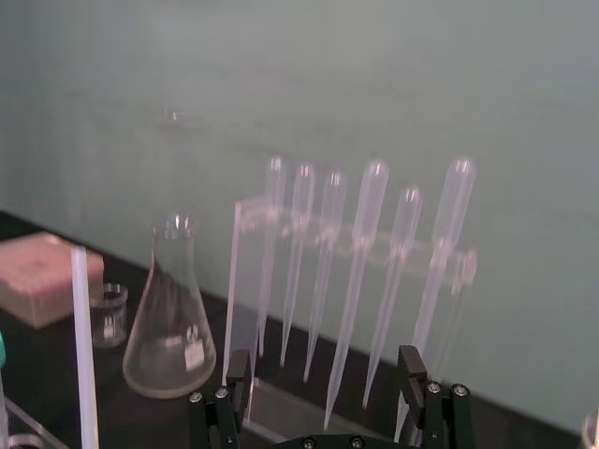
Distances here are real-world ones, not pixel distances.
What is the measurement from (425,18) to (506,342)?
1.725ft

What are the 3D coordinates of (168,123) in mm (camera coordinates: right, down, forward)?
(-297, -238, 812)

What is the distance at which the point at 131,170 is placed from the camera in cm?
90.3

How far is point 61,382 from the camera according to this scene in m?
0.330

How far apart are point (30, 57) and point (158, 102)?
18.44 inches

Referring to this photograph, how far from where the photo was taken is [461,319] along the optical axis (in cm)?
62.6

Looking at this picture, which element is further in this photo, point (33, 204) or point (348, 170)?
point (33, 204)

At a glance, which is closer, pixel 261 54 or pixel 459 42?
pixel 459 42

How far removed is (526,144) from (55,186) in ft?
3.843

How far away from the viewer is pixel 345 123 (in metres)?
0.637

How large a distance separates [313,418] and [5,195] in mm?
1347

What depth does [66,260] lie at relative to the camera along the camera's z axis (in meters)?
0.427

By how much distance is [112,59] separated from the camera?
0.842m

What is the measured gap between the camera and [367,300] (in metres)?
0.680

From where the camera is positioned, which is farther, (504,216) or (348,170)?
(348,170)

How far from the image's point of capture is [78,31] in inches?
34.23

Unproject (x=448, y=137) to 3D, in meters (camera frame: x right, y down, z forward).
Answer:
(0.225, -0.144, 0.569)
